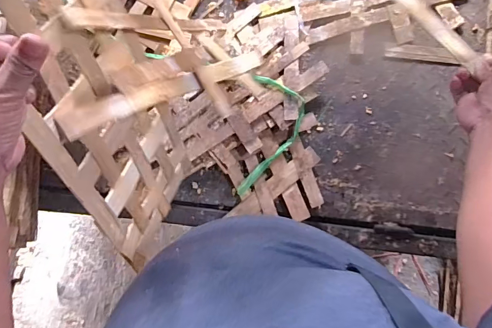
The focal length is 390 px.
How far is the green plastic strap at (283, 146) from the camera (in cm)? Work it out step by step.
Endpoints: (259, 75), (242, 199)
True size ≈ 24.9 cm
Size in pixels = √((259 - 242)² + (199 - 75)²) = 125 px
Depth = focal length · true size / size in pixels = 390 · 24.9 / 125 = 77.7 cm
